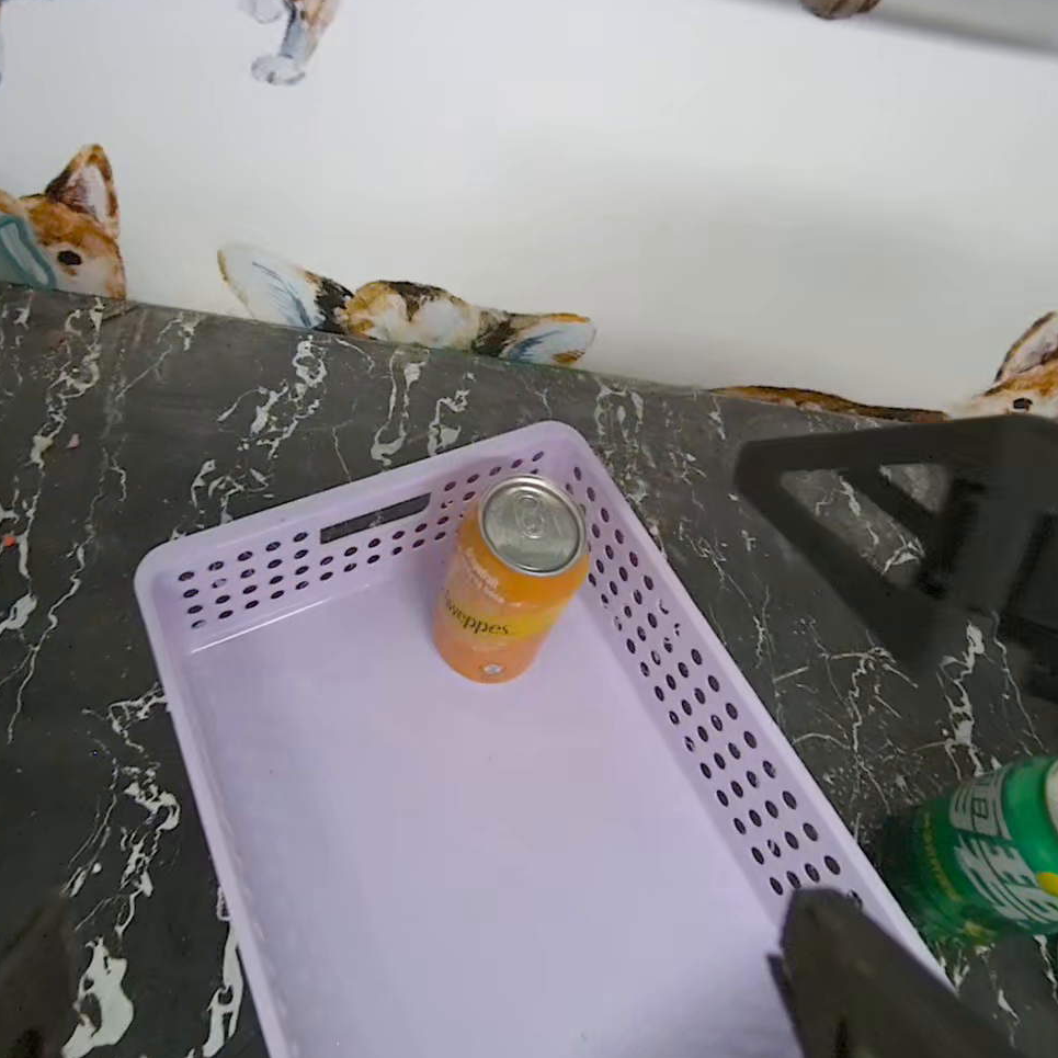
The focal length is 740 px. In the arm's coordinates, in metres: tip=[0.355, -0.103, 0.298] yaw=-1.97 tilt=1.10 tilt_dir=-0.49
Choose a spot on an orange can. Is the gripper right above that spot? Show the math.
Orange can: at (516, 571)
Going straight down, the gripper lands at: (332, 1038)
Error right in the picture: about 0.066 m
Error up in the picture: about 0.163 m
Picture right, in the arm's axes = (cos(yaw), sin(yaw)) = (cos(-1.97), sin(-1.97)) = (-0.389, -0.921)
Picture up, in the arm's axes = (-sin(yaw), cos(yaw)) = (0.921, -0.389)
Move = error right * picture right + error up * picture up = 0.066 * (-0.389, -0.921) + 0.163 * (0.921, -0.389) = (0.124, -0.124) m
Target = tip + move = (0.355, -0.103) + (0.124, -0.124) = (0.479, -0.227) m
Length of the move = sqrt(0.124^2 + (-0.124)^2) = 0.175 m
Lined up (within 0.02 m)? 0.175 >= 0.02, so no
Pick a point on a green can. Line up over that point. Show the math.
Green can: at (1044, 850)
Going straight down, the gripper lands at: (332, 1038)
Error right in the picture: about 0.291 m
Error up in the picture: about 0.058 m
Picture right, in the arm's axes = (cos(yaw), sin(yaw)) = (cos(-1.97), sin(-1.97)) = (-0.389, -0.921)
Picture up, in the arm's axes = (-sin(yaw), cos(yaw)) = (0.921, -0.389)
Move = error right * picture right + error up * picture up = 0.291 * (-0.389, -0.921) + 0.058 * (0.921, -0.389) = (-0.060, -0.291) m
Target = tip + move = (0.355, -0.103) + (-0.060, -0.291) = (0.295, -0.394) m
Length of the move = sqrt((-0.060)^2 + (-0.291)^2) = 0.297 m
Already lined up (within 0.02 m)? 0.297 >= 0.02, so no
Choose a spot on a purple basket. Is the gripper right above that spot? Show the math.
Purple basket: at (516, 864)
Going straight down, the gripper lands at: (332, 1038)
Error right in the picture: about 0.088 m
Error up in the picture: about 0.070 m
Picture right, in the arm's axes = (cos(yaw), sin(yaw)) = (cos(-1.97), sin(-1.97)) = (-0.389, -0.921)
Picture up, in the arm's axes = (-sin(yaw), cos(yaw)) = (0.921, -0.389)
Move = error right * picture right + error up * picture up = 0.088 * (-0.389, -0.921) + 0.070 * (0.921, -0.389) = (0.030, -0.108) m
Target = tip + move = (0.355, -0.103) + (0.030, -0.108) = (0.385, -0.211) m
Length of the move = sqrt(0.030^2 + (-0.108)^2) = 0.112 m
Lined up (within 0.02 m)? 0.112 >= 0.02, so no
